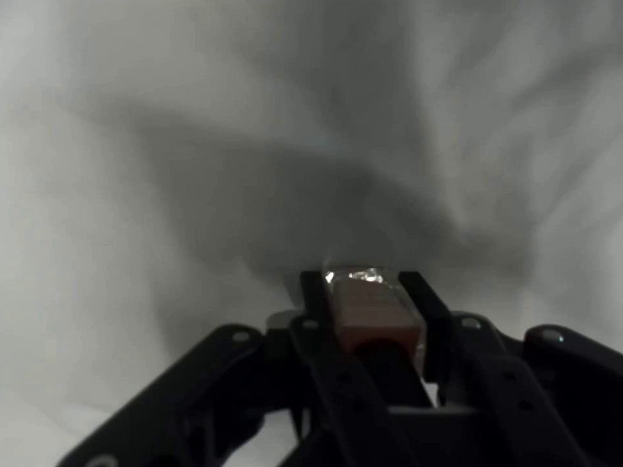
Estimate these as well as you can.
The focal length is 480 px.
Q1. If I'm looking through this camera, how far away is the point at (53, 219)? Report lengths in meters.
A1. 0.155

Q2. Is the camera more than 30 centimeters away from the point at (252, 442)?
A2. No

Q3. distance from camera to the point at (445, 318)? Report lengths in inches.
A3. 5.3

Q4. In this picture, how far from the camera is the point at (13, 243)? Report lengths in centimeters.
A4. 15.6

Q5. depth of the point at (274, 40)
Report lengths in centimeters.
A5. 14.7

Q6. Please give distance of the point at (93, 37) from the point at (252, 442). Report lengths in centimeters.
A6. 15.9

